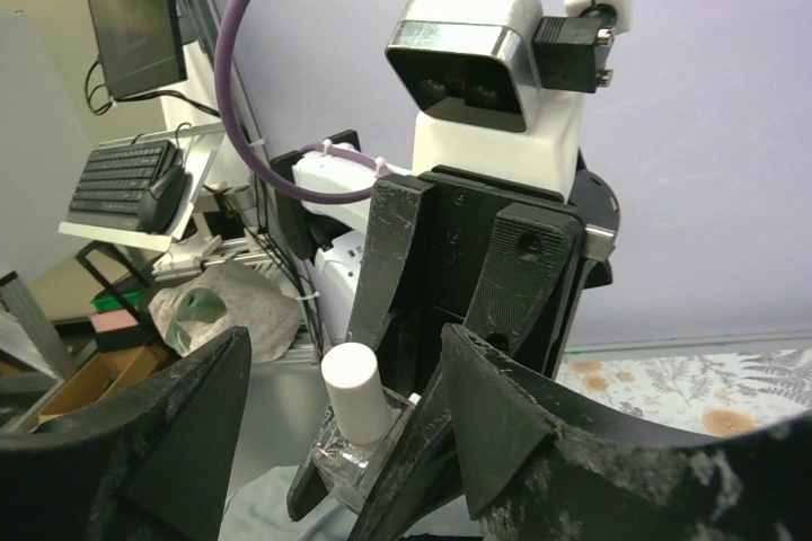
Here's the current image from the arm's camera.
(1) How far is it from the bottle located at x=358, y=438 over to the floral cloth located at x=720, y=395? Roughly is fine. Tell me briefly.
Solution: About 0.61 meters apart.
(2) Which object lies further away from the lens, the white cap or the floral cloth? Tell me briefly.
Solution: The farther one is the floral cloth.
